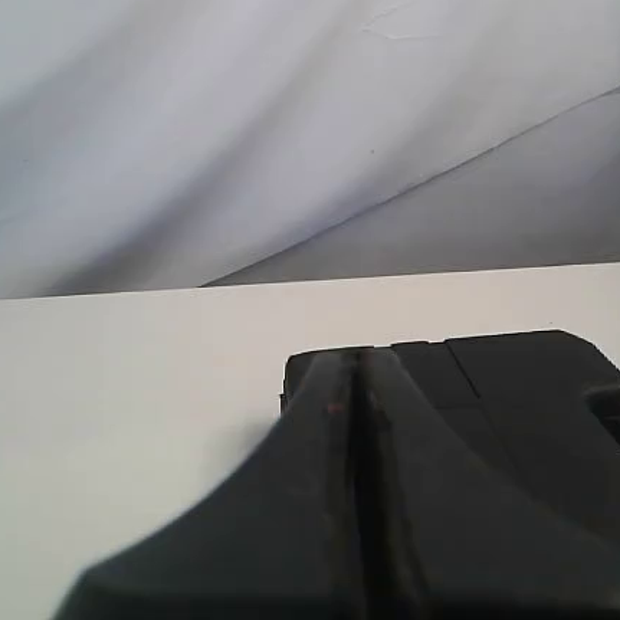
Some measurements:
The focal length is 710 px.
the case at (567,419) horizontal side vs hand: right
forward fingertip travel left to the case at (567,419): 0.24 metres
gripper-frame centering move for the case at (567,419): right 0.12 metres, down 0.16 metres
